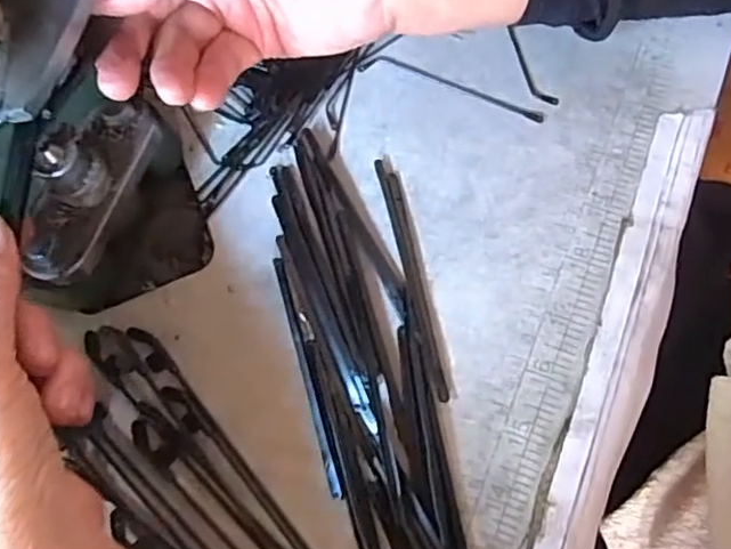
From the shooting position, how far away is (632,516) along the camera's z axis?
355 mm

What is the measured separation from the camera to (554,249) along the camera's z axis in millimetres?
287

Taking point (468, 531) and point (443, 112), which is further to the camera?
point (443, 112)

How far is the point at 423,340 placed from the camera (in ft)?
0.923

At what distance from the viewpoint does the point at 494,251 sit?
0.290m

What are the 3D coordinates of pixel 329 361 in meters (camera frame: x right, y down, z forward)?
(-0.014, 0.035, 0.283)

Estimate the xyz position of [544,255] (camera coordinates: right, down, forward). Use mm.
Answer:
(74, -8, 286)

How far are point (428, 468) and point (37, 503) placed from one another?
0.131 metres

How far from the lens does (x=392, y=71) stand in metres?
0.321

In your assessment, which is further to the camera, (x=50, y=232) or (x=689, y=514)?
(x=689, y=514)

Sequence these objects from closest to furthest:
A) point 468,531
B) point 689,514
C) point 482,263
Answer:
point 468,531
point 482,263
point 689,514

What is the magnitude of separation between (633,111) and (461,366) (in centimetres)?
13.6

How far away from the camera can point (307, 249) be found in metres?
0.300

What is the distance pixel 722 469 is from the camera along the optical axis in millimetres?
252

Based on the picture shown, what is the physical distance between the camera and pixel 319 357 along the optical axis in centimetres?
28.4

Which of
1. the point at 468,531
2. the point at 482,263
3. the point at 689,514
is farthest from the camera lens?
the point at 689,514

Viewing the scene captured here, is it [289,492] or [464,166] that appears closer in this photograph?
[289,492]

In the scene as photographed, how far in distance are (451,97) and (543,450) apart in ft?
0.518

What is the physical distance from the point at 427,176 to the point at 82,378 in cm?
15.6

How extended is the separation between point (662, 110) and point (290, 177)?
6.50 inches

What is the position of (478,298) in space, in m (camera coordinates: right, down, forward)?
(0.046, 0.010, 0.285)

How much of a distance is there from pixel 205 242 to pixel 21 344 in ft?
0.327

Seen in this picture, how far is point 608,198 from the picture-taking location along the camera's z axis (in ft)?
0.954
